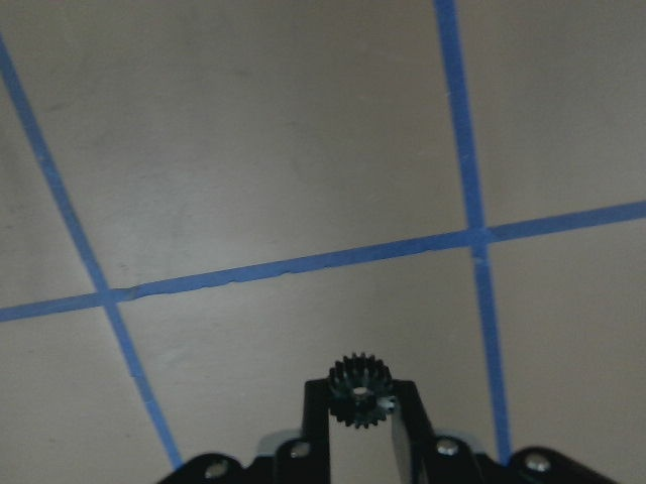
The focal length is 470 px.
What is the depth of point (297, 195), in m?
0.273
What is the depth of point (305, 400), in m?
0.140
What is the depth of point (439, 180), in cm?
26.2
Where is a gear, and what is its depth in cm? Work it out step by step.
Location: (359, 380)
Endpoints: (359, 356), (364, 426)
Span in pixels = sqrt((364 - 359)**2 + (426 - 356)**2) = 70 px
True span ~ 2.2 cm
Depth = focal length * true span / span in pixels = 470 * 2.2 / 70 = 14.8 cm
